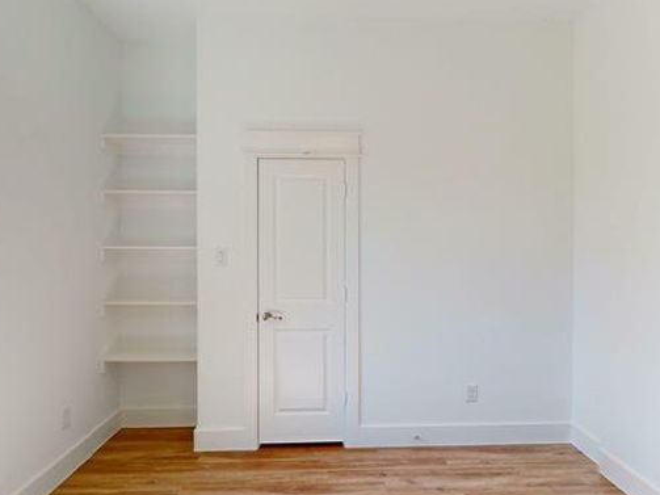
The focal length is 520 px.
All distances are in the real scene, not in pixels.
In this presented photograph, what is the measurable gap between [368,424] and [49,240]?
2266mm

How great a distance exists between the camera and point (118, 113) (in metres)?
3.88

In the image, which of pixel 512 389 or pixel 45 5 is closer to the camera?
pixel 45 5

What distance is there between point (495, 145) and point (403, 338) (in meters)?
1.45

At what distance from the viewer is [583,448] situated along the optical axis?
335 cm

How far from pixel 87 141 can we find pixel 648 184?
131 inches

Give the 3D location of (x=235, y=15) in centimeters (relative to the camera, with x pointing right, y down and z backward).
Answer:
(-60, -151, -338)

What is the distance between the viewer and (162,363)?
12.7 feet

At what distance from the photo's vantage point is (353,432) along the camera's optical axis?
3.50 metres

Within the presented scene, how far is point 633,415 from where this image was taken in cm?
282

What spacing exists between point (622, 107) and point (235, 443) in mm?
3151

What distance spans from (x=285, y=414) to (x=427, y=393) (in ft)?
3.18

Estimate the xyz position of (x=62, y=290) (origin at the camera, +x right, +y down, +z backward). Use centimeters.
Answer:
(-154, 25, -306)

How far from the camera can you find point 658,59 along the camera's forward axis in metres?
2.56

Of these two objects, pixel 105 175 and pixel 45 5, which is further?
pixel 105 175

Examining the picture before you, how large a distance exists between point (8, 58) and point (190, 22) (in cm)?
133

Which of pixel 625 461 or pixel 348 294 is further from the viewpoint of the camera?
pixel 348 294

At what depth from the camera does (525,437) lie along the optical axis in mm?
3513

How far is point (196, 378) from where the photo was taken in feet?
12.8

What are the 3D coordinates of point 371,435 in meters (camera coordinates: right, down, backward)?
(0.29, 1.26, -3.50)

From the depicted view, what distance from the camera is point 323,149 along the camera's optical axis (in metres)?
3.46
